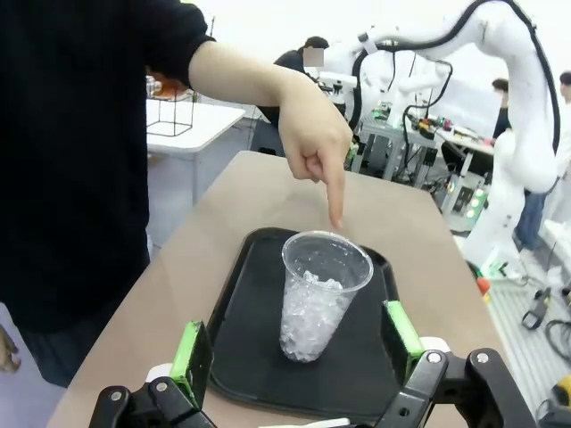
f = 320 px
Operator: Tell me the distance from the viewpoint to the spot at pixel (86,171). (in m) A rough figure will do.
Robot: 0.36
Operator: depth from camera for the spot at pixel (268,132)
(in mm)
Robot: 2438
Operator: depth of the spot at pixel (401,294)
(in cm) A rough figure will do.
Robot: 52
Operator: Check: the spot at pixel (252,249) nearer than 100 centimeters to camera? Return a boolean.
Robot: true
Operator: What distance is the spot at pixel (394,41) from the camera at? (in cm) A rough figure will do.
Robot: 61
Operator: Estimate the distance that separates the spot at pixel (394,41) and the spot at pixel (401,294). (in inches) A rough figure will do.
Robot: 21
